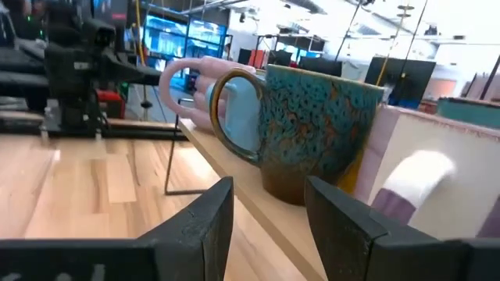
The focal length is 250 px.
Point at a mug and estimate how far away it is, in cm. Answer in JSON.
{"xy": [318, 106], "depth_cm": 19.4}
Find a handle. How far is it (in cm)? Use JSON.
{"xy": [248, 155], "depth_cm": 24.3}
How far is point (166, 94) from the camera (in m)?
0.363
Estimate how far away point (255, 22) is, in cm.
443.8
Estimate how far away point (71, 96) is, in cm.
58.8
